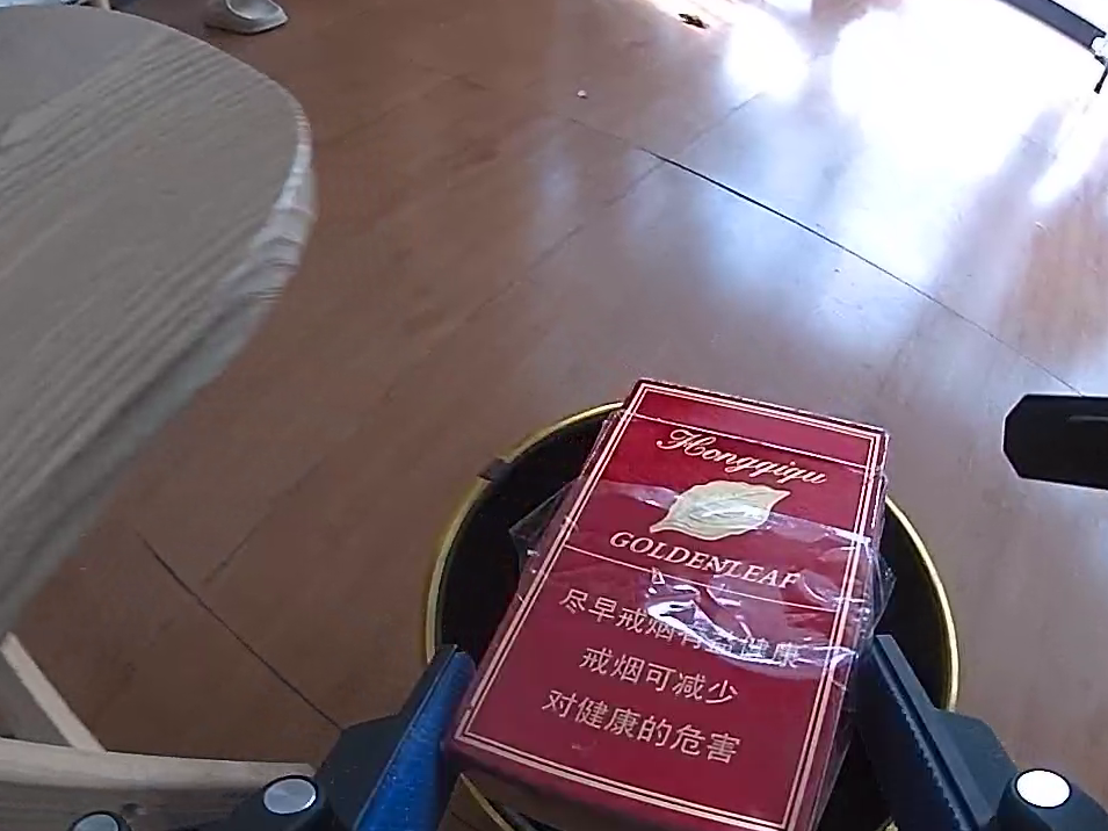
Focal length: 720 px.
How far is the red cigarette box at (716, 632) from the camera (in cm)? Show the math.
Physical span ~ 5.5 cm
Edge pixels: (520, 572), (853, 675)
Apparent span = sqrt((853 - 520)**2 + (675 - 572)**2) = 349 px
Depth = focal length * physical span / apparent span = 720 * 5.5 / 349 = 11.3 cm
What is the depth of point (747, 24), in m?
1.31
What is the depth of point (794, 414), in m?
0.14
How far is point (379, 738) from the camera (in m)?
0.08
